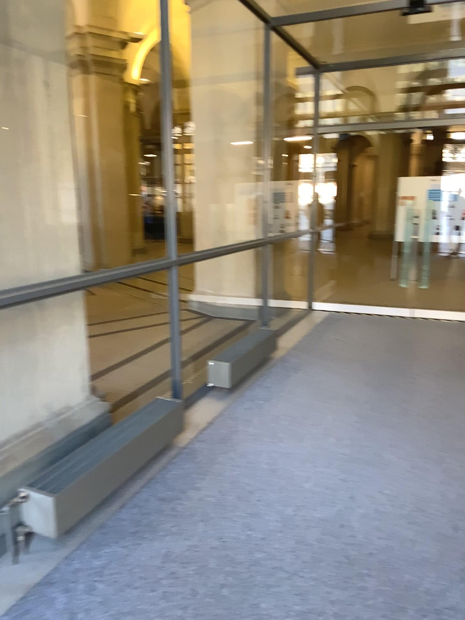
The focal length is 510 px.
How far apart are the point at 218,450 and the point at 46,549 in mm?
1176

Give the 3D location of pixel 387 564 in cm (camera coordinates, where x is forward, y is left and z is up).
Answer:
(220, -67, -112)

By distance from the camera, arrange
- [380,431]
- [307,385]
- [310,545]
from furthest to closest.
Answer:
[307,385], [380,431], [310,545]

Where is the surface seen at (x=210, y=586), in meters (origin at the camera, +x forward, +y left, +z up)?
(2.09, 0.08, -1.15)

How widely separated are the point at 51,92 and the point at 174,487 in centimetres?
235

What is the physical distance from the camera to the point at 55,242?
3.11 metres

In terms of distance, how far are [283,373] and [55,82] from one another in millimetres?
2915

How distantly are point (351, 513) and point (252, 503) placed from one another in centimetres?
50

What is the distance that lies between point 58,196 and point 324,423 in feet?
7.56

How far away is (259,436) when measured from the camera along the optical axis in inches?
134

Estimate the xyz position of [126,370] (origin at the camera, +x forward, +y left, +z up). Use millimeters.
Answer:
(4652, 956, -610)

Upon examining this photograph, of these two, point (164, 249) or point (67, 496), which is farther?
point (164, 249)

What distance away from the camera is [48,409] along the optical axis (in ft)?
10.2

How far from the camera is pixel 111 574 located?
2.16 meters

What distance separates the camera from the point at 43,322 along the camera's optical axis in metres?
3.06

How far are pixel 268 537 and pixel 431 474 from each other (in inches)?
43.4

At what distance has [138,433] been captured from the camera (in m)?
2.90

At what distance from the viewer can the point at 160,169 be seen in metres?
3.48

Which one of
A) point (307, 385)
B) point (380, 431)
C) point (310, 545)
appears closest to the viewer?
point (310, 545)

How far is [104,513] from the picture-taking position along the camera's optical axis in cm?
257

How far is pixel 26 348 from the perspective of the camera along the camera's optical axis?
9.69 ft

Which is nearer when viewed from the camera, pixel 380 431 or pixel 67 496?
pixel 67 496

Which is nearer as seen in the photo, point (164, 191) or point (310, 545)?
point (310, 545)
